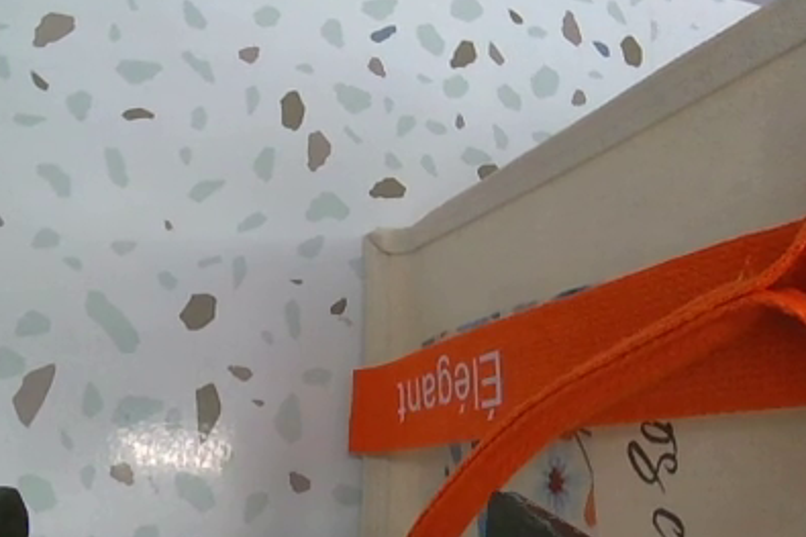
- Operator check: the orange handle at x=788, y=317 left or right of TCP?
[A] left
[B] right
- B
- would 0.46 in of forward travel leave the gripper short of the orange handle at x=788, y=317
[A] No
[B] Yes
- B
